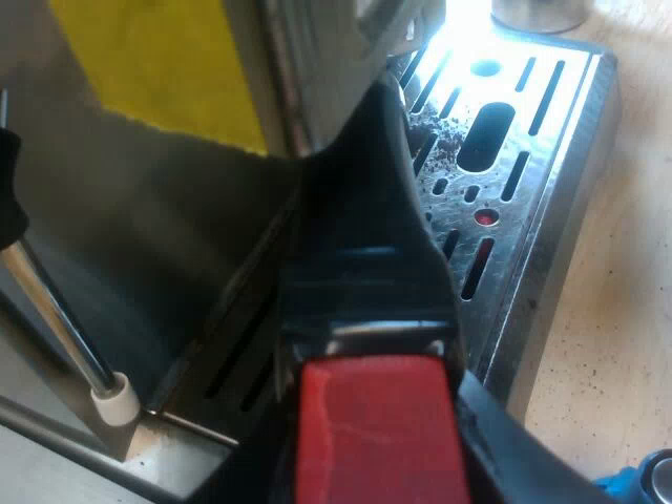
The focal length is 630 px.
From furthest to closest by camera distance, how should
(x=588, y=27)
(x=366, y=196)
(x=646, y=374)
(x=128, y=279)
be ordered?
(x=588, y=27), (x=646, y=374), (x=128, y=279), (x=366, y=196)

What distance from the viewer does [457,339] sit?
0.09 metres

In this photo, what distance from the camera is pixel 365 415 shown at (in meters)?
0.08

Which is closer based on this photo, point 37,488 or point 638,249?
point 37,488

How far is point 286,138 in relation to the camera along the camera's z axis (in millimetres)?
73

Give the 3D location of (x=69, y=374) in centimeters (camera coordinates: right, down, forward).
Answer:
(-9.0, 3.5, 21.1)

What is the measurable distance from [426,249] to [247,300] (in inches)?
7.65

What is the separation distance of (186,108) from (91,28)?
13mm

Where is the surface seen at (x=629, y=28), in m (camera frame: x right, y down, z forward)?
(0.216, -0.182, 0.487)

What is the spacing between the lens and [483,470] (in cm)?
8.1

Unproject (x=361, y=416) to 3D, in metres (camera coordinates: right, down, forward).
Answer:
(0.002, 0.019, 0.083)

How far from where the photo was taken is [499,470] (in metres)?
0.08

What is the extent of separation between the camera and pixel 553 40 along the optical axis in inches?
15.05

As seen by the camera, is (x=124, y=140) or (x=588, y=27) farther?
(x=588, y=27)

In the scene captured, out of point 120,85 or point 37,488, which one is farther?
point 37,488

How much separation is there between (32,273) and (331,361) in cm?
11.8

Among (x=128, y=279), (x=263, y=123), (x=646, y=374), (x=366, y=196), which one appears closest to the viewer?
(x=263, y=123)

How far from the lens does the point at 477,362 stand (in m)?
0.25

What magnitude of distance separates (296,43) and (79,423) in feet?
0.67

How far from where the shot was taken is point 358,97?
0.08m

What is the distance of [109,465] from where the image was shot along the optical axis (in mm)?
245

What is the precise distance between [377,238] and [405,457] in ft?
0.12
